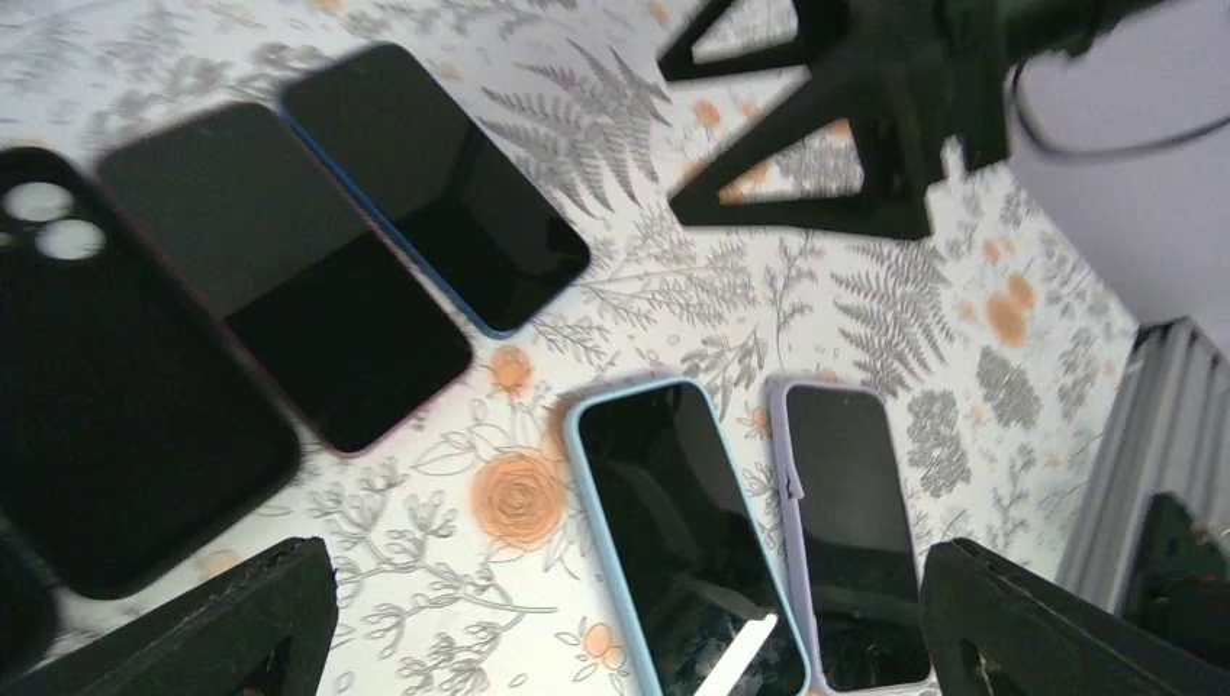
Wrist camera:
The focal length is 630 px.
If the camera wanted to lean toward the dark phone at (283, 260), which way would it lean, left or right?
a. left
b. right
a.

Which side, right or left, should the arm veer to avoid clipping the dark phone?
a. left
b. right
b.

